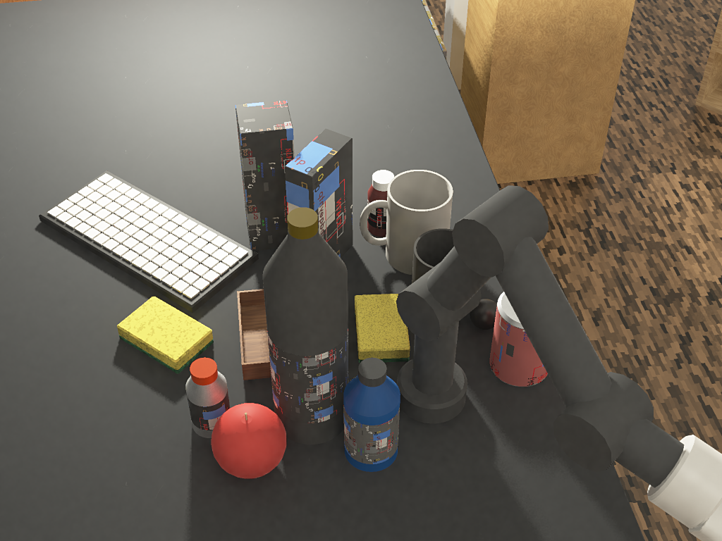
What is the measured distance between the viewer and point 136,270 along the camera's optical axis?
1.381 m

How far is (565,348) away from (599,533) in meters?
0.278

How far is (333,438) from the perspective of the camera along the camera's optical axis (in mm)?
1199

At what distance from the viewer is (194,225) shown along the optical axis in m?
1.442

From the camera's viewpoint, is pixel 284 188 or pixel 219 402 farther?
pixel 284 188

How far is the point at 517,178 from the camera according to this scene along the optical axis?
2.759 meters

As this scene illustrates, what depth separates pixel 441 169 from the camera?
1.564 m

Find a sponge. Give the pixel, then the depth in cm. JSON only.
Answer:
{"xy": [380, 329], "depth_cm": 129.0}

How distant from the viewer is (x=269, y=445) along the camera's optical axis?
1116 millimetres

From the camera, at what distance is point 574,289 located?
2.478 metres

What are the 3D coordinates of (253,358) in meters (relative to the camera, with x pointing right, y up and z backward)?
(-0.134, -0.110, -1.284)

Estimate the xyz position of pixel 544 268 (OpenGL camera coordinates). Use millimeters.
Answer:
(173, 2, -965)

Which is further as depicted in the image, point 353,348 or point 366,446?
point 353,348

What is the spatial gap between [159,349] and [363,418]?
0.306 m

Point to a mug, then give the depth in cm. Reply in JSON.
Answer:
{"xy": [407, 220], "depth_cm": 133.2}

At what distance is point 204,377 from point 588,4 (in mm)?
1645

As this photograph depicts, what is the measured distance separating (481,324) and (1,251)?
67.2 cm

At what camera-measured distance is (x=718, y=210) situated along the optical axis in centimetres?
269.1

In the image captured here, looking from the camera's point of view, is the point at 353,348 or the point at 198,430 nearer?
the point at 198,430
